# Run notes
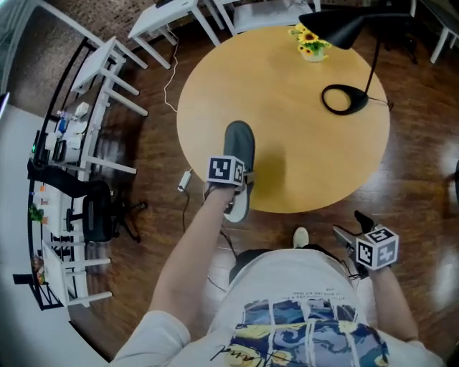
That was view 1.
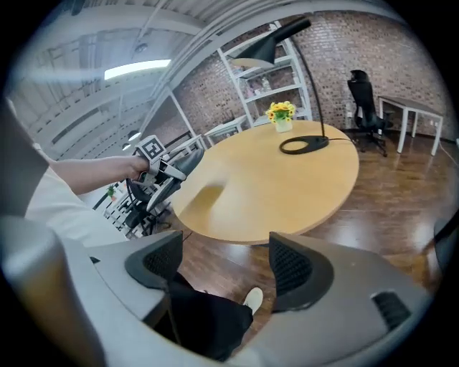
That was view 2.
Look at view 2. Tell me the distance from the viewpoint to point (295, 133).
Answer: Roughly 55.5 centimeters.
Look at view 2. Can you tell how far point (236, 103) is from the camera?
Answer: Roughly 259.6 centimeters.
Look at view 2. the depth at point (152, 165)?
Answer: Roughly 29.5 centimeters.
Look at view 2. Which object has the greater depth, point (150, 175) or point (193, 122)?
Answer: Point (193, 122).
